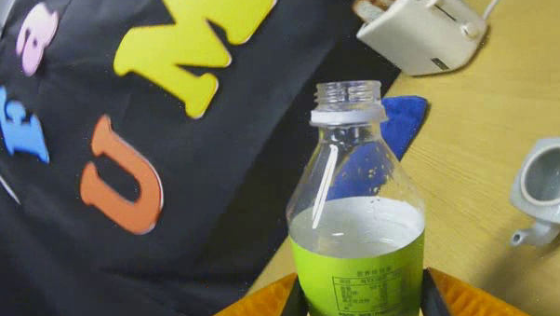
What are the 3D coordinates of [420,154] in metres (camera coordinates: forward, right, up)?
(0.358, 0.184, 0.005)

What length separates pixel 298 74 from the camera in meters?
0.578

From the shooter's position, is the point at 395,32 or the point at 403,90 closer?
the point at 395,32

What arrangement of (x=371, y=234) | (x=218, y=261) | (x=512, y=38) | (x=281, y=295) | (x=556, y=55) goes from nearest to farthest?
(x=371, y=234), (x=281, y=295), (x=556, y=55), (x=512, y=38), (x=218, y=261)

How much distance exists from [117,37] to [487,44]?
2.479 ft

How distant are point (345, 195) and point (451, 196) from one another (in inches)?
8.43

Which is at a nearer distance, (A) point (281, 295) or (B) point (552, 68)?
(A) point (281, 295)

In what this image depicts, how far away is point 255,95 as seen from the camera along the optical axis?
59.6 cm

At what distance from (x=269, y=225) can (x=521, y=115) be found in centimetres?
59.3

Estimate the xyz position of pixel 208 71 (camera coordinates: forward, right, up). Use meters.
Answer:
(0.588, -0.156, 0.199)

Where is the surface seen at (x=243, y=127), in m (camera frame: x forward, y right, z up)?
(0.617, -0.078, 0.071)

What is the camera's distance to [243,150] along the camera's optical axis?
63.2cm

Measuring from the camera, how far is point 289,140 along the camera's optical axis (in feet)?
2.047

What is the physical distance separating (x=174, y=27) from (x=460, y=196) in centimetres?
62.9

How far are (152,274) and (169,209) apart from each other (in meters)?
0.277

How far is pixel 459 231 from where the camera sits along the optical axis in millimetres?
220

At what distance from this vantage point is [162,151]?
0.656 m

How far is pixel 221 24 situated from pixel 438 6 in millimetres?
419

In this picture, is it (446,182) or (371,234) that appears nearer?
(371,234)

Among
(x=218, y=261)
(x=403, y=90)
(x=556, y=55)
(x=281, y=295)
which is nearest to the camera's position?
(x=281, y=295)

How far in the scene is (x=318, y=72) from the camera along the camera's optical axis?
22.69 inches

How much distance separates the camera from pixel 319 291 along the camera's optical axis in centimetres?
10.6

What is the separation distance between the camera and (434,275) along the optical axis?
115 mm
